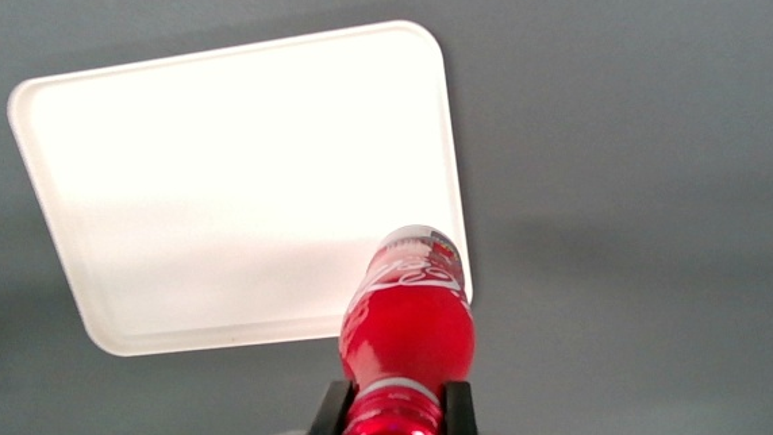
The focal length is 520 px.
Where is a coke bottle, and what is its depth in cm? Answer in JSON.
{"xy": [407, 328], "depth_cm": 17.8}
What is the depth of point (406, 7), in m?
0.415
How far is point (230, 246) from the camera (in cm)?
47.5
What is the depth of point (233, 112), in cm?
44.1
